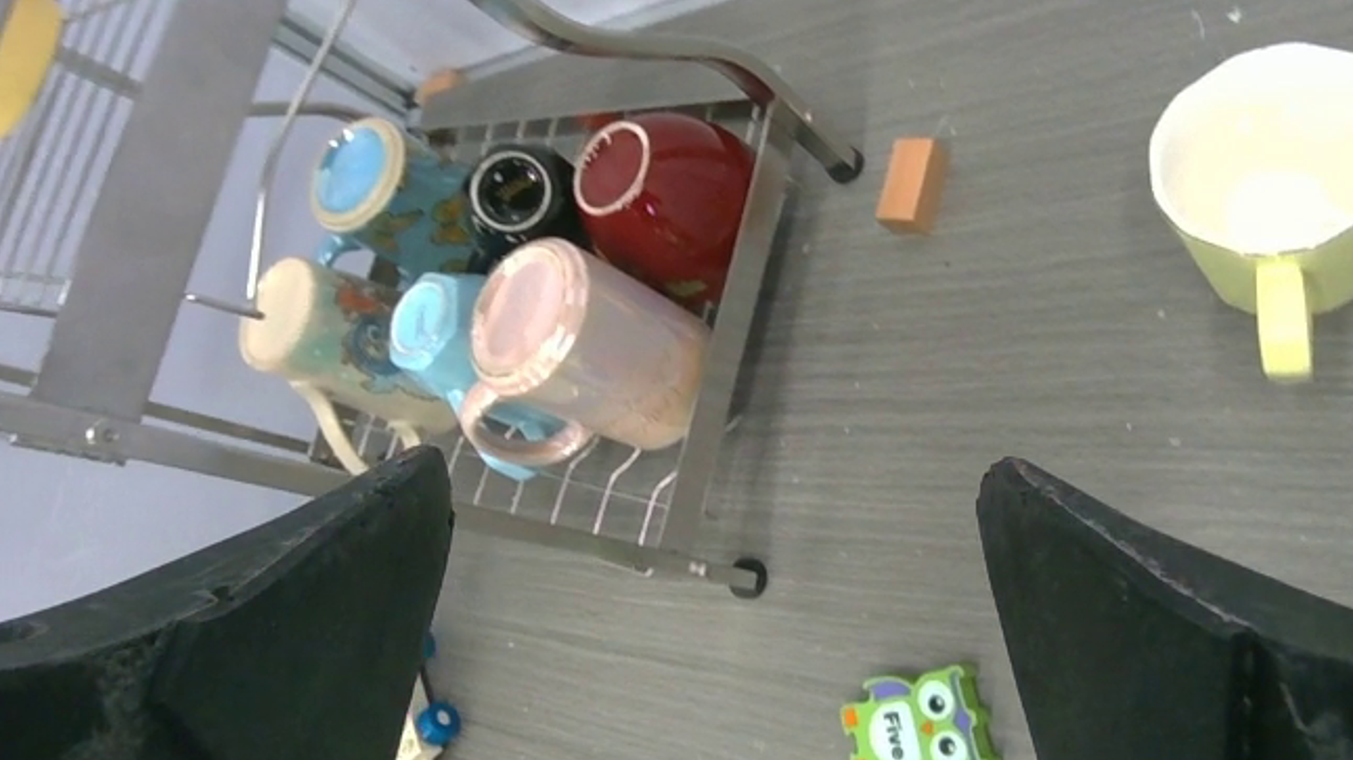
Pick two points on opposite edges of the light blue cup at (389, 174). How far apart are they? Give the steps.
Actual size ≈ 10.0 cm
Edge pixels: (386, 119), (395, 265)
Apparent size = √((395 - 386)² + (265 - 119)²) = 146 px
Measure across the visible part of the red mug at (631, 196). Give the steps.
Actual size ≈ 9.6 cm
Edge pixels: (574, 180), (737, 227)
Apparent size = √((737 - 574)² + (227 - 180)²) = 170 px
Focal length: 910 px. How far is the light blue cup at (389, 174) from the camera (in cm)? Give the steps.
Depth = focal length × actual size / apparent size = 910 × 10.0 / 146 = 62.3 cm
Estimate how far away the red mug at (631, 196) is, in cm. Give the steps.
Depth = focal length × actual size / apparent size = 910 × 9.6 / 170 = 51.4 cm
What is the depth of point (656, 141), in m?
0.50
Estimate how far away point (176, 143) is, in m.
0.27
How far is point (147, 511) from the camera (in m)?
0.76
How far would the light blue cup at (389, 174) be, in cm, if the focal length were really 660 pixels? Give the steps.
Depth = focal length × actual size / apparent size = 660 × 10.0 / 146 = 45.2 cm
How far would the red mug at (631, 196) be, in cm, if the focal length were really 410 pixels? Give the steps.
Depth = focal length × actual size / apparent size = 410 × 9.6 / 170 = 23.2 cm
